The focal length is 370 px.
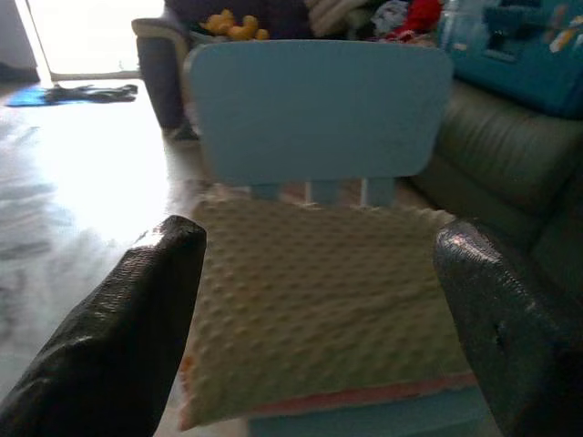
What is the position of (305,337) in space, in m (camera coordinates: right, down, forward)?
(0.009, 0.117, 0.369)

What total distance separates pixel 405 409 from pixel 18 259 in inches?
40.55

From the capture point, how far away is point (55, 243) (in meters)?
1.04

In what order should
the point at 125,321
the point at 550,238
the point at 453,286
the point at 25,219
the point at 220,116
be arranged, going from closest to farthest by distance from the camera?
the point at 125,321 < the point at 453,286 < the point at 220,116 < the point at 550,238 < the point at 25,219

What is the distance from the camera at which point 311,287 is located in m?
0.41

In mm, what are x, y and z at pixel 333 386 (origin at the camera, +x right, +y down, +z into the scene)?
(36, 159, 354)

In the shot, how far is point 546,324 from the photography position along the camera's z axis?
0.06 metres

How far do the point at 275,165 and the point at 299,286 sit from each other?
18.0cm

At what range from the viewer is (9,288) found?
896mm

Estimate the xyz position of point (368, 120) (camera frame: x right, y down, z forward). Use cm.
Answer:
(10.0, -13.6, 51.5)

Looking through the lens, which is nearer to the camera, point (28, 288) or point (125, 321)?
point (125, 321)

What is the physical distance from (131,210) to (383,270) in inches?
38.42

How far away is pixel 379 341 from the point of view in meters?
0.38

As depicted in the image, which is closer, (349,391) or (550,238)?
(349,391)

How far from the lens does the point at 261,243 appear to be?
1.468 ft

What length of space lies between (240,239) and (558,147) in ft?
2.50

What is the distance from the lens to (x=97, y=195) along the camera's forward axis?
1.24 m

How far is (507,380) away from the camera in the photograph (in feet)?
0.23

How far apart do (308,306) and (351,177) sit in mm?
223

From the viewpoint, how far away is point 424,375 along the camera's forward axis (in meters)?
0.37

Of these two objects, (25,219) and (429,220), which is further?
(25,219)

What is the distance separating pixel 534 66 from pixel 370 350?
2.892 ft

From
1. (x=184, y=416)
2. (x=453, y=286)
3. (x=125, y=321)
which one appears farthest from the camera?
(x=184, y=416)
